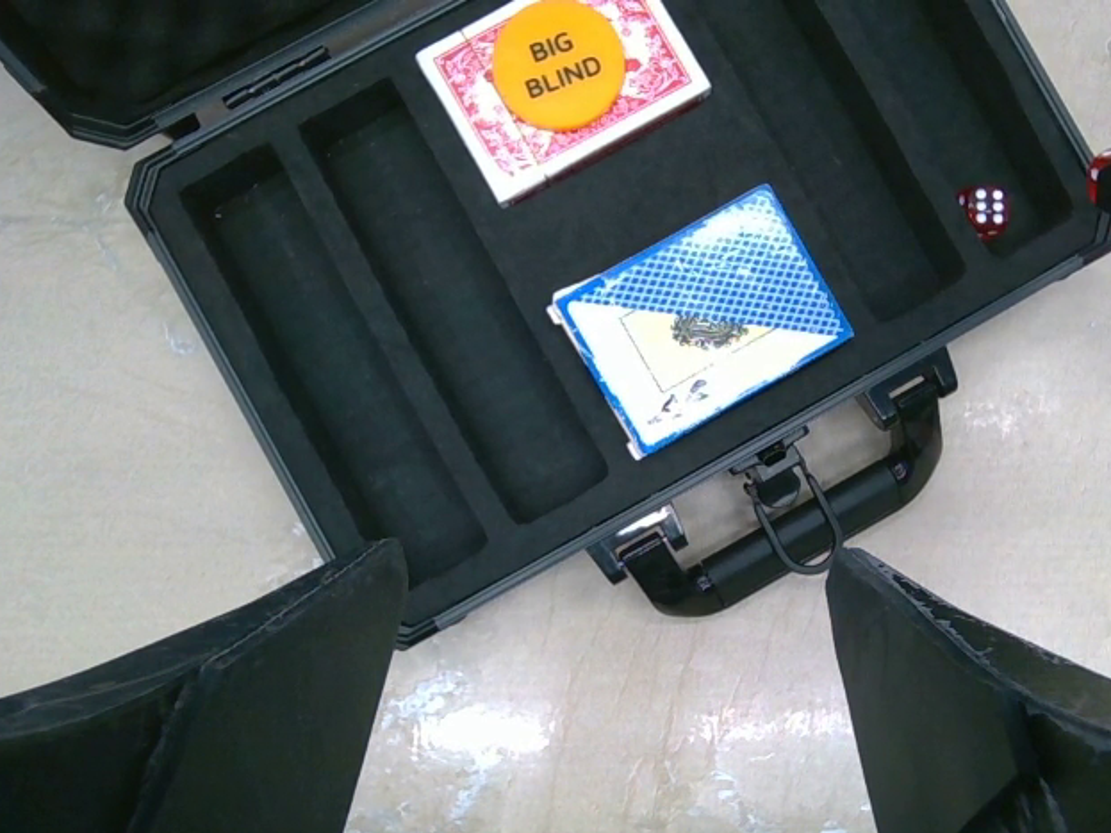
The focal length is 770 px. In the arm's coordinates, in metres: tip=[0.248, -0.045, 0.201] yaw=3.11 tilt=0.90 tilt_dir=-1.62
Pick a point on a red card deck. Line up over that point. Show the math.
Red card deck: pixel (473, 111)
Spot straight below the gripper: (624, 521)
Error right in the image ≈ -0.058 m
Error up in the image ≈ 0.151 m
Image right, in the arm's axes = (cos(yaw), sin(yaw)) = (cos(3.11), sin(3.11)) = (-1.000, 0.032)
Image up, in the arm's axes = (-sin(yaw), cos(yaw)) = (-0.032, -1.000)
Move = error right × image right + error up × image up = -0.058 × (-1.000, 0.032) + 0.151 × (-0.032, -1.000) = (0.053, -0.153) m
Target = tip + move = (0.248, -0.045) + (0.053, -0.153) = (0.301, -0.198) m
Distance to move = √(0.053² + (-0.153)²) = 0.162 m
Lined up before the move (within 0.02 m)? 0.162 ≥ 0.02, so no
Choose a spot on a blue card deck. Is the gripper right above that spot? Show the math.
Blue card deck: pixel (701, 320)
Spot straight below the gripper: (624, 521)
Error right in the image ≈ 0.028 m
Error up in the image ≈ 0.074 m
Image right, in the arm's axes = (cos(yaw), sin(yaw)) = (cos(3.11), sin(3.11)) = (-1.000, 0.032)
Image up, in the arm's axes = (-sin(yaw), cos(yaw)) = (-0.032, -1.000)
Move = error right × image right + error up × image up = 0.028 × (-1.000, 0.032) + 0.074 × (-0.032, -1.000) = (-0.030, -0.073) m
Target = tip + move = (0.248, -0.045) + (-0.030, -0.073) = (0.218, -0.118) m
Distance to move = √((-0.030)² + (-0.073)²) = 0.079 m
Lined up (within 0.02 m)? 0.079 ≥ 0.02, so no
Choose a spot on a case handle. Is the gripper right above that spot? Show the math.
Case handle: pixel (798, 536)
Spot straight below the gripper: (624, 521)
Error right in the image ≈ 0.071 m
Error up in the image ≈ -0.007 m
Image right, in the arm's axes = (cos(yaw), sin(yaw)) = (cos(3.11), sin(3.11)) = (-1.000, 0.032)
Image up, in the arm's axes = (-sin(yaw), cos(yaw)) = (-0.032, -1.000)
Move = error right × image right + error up × image up = 0.071 × (-1.000, 0.032) + (-0.007) × (-0.032, -1.000) = (-0.071, 0.009) m
Target = tip + move = (0.248, -0.045) + (-0.071, 0.009) = (0.177, -0.036) m
Distance to move = √((-0.071)² + 0.009²) = 0.072 m
Lined up (within 0.02 m)? 0.072 ≥ 0.02, so no
